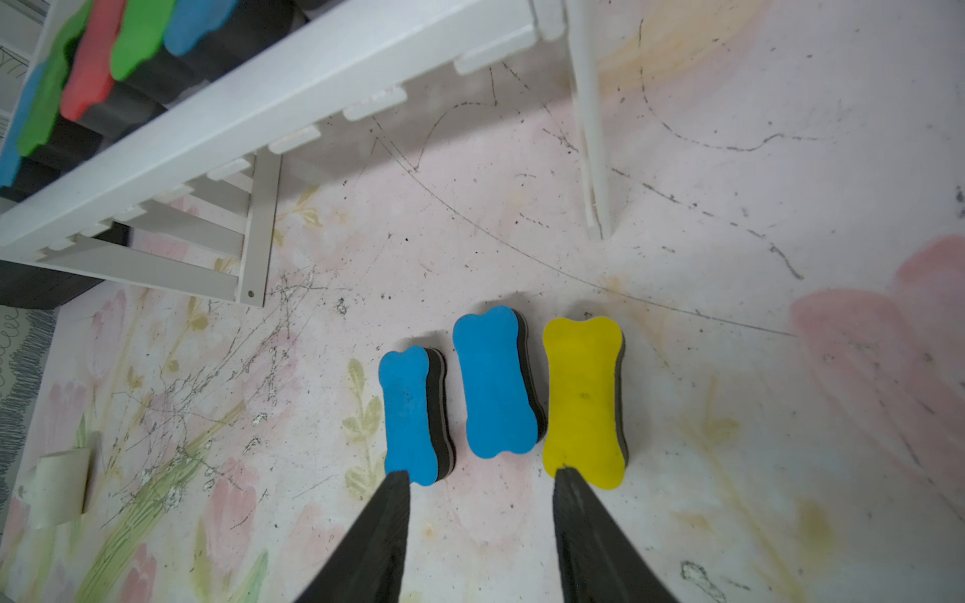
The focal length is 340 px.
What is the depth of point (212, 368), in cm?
30.9
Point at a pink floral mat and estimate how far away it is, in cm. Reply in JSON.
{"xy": [731, 209], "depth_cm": 16.6}
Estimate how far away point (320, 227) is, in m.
0.29
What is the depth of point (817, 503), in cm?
13.3
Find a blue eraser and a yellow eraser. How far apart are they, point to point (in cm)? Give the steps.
Blue eraser: pixel (412, 412), depth: about 19.3 cm
Yellow eraser: pixel (582, 402), depth: about 15.6 cm
Gap in the image plane: about 8.7 cm
Depth gap = 19.3 - 15.6 = 3.7 cm
Straight-line distance = sqrt(gap in the image plane^2 + depth gap^2) = sqrt(8.7^2 + 3.7^2) = 9.5 cm
